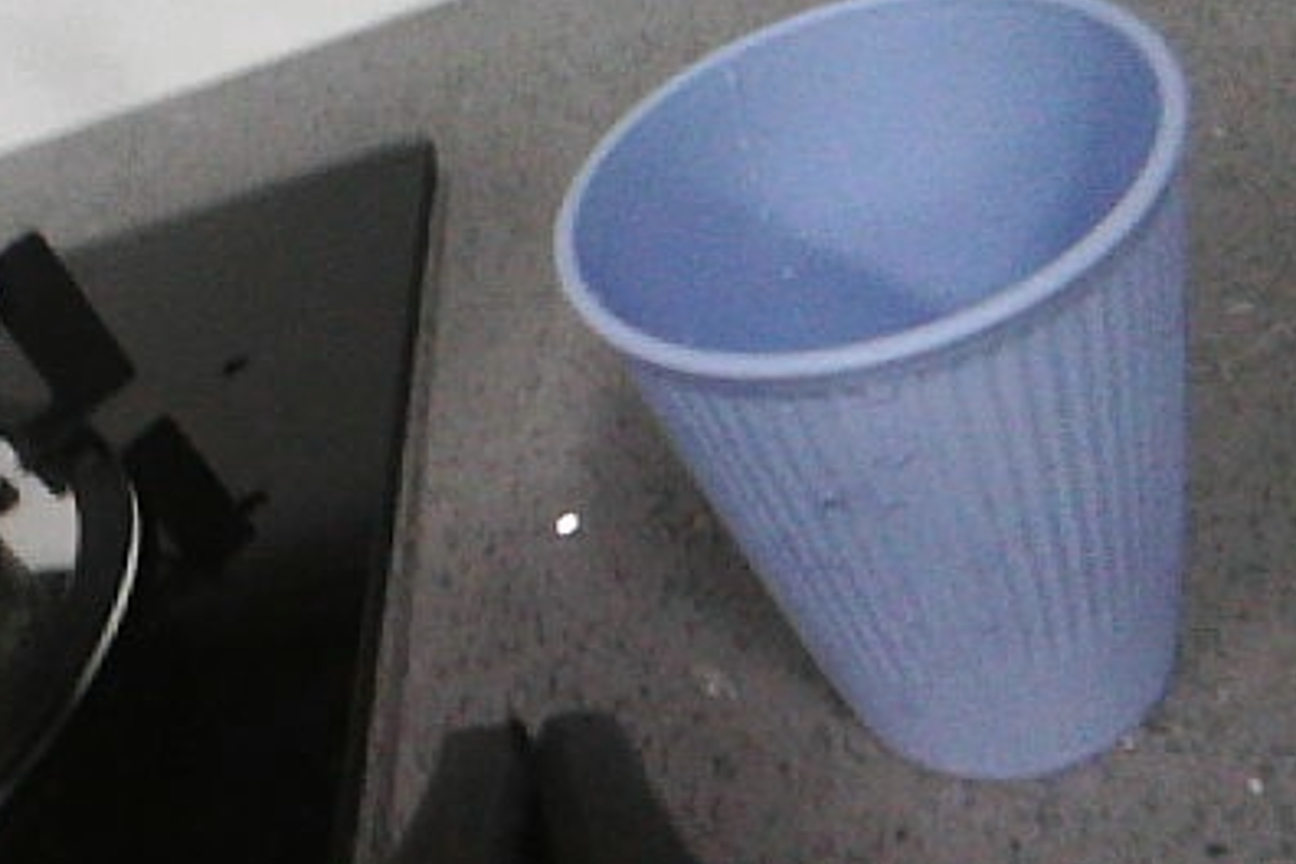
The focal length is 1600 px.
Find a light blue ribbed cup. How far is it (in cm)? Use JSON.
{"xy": [875, 250], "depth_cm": 25.6}
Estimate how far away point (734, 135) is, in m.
0.253
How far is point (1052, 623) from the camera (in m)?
0.221
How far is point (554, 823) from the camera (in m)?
0.095
